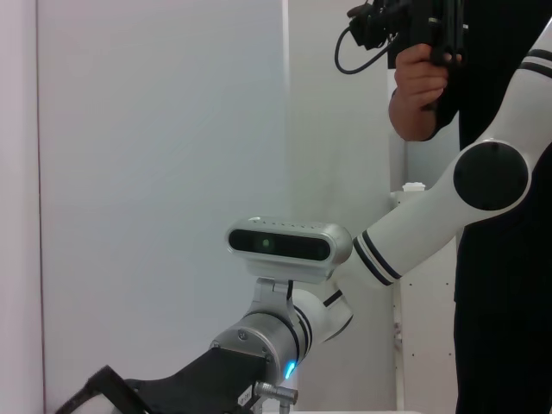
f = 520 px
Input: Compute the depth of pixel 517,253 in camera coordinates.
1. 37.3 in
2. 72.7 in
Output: 1
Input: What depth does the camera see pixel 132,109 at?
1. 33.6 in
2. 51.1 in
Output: 1
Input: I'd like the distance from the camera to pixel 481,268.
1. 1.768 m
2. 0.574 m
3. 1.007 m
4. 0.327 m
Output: 3
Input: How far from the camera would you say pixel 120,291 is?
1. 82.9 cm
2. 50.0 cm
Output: 1
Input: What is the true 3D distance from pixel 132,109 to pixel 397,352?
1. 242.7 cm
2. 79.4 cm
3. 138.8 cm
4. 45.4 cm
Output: 3
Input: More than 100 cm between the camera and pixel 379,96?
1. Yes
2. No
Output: 1
